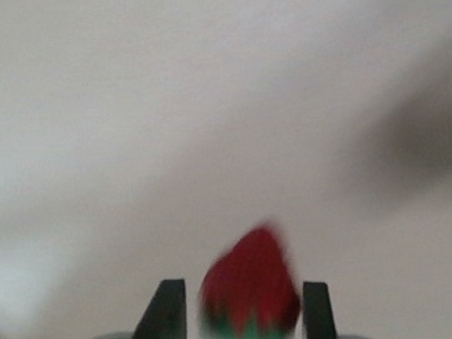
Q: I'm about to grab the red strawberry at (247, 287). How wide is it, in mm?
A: Something like 27 mm.
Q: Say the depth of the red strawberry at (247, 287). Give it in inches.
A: 5.9 in.
